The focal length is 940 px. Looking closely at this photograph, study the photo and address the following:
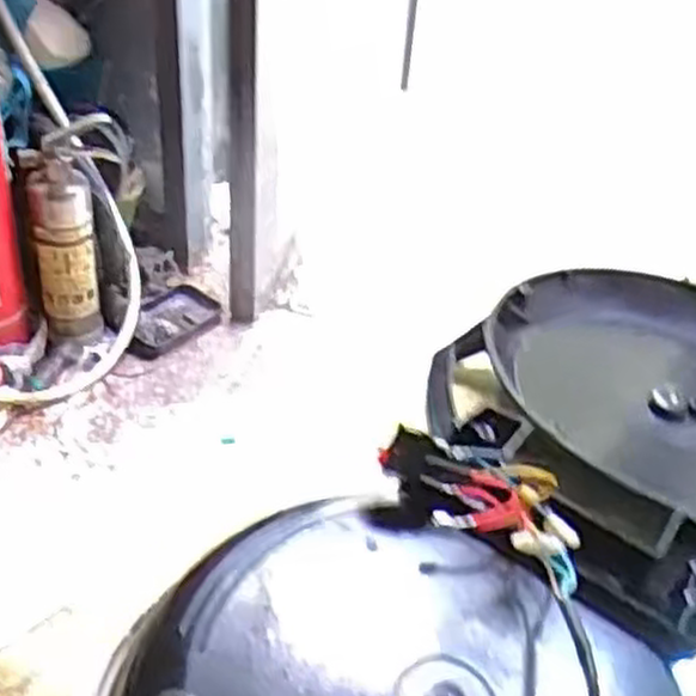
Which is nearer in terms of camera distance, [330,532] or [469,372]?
[330,532]

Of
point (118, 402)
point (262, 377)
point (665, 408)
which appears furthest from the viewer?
point (262, 377)

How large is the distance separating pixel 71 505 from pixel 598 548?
0.935 m

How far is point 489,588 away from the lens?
19.92 inches

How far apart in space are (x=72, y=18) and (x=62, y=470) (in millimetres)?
708

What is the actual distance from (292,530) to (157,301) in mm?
1134

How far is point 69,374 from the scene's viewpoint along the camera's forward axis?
4.715ft

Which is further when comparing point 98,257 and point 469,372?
point 98,257

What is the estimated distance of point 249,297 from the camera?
1526mm

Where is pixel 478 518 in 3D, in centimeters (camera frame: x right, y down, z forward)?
(7.0, 9.2, 50.5)

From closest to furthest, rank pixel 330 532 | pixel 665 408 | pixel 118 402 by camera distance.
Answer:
pixel 330 532, pixel 665 408, pixel 118 402

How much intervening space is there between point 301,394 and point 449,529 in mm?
1051

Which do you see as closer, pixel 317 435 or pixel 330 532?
pixel 330 532

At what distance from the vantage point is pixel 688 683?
1.836 feet

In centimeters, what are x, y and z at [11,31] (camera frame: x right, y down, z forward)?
(-48.0, -44.9, 135.1)

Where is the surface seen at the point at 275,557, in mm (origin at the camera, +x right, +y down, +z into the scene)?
(-38, 110, 487)

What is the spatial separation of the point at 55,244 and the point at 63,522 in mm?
411

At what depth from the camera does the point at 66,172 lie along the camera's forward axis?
136.2 centimetres

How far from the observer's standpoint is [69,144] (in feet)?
4.423

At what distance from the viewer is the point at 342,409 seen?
1569mm

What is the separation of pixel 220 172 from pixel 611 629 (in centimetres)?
170.2

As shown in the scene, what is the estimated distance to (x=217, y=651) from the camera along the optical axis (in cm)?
43.4

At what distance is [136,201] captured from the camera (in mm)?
1633
